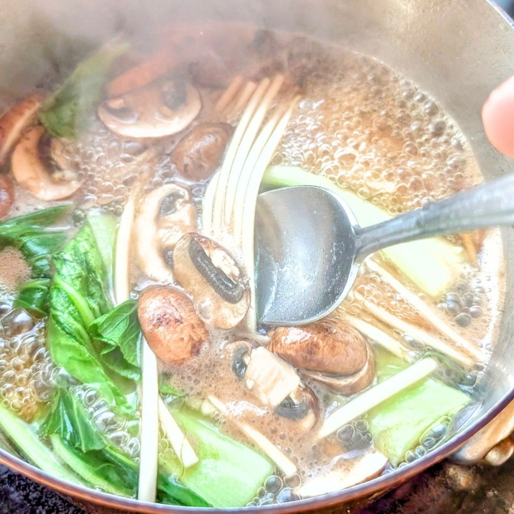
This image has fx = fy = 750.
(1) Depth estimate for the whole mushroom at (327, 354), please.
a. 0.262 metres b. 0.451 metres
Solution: a. 0.262 metres
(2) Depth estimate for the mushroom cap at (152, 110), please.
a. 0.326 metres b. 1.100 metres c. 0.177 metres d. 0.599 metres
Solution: a. 0.326 metres
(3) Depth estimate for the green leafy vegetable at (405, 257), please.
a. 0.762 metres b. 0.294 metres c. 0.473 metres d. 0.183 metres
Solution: b. 0.294 metres
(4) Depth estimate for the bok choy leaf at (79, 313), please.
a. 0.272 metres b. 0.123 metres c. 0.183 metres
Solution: a. 0.272 metres
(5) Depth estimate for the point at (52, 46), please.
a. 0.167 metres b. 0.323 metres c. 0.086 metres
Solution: b. 0.323 metres
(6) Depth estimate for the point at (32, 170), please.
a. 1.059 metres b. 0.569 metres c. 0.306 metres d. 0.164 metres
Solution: c. 0.306 metres
